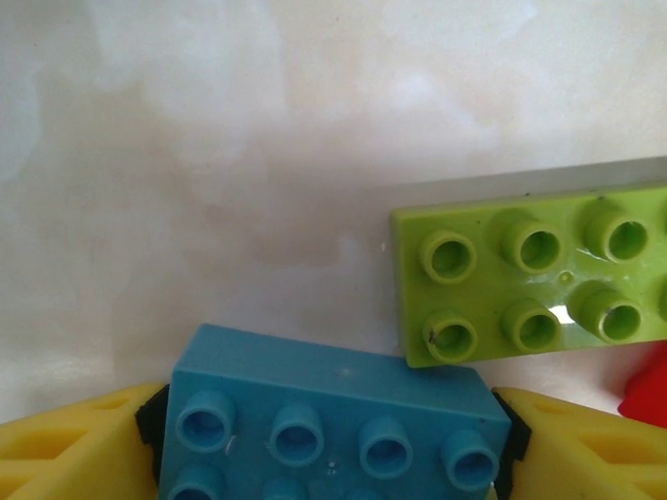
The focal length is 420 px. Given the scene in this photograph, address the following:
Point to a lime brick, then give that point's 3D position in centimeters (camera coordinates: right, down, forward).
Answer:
(535, 273), at (3.7, 0.4, 7.5)

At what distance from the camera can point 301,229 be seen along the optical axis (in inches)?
3.38

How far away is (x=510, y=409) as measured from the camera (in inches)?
3.19

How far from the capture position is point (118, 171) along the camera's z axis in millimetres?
82

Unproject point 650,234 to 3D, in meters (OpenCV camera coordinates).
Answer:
(0.057, -0.003, 0.075)

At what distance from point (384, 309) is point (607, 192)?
0.05 metres

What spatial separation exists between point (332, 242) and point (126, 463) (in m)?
0.06

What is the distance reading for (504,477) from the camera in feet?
0.28

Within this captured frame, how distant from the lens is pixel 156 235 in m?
0.09

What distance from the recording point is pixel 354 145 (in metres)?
0.08

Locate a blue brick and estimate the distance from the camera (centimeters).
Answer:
[334, 413], 7.4 centimeters

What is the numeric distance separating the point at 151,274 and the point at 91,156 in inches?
1.02

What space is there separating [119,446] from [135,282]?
3.3 centimetres

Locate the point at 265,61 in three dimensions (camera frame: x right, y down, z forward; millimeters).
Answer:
(-13, -35, 78)

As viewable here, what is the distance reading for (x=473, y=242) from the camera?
0.08 m

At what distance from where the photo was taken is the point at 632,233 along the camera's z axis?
0.08 m
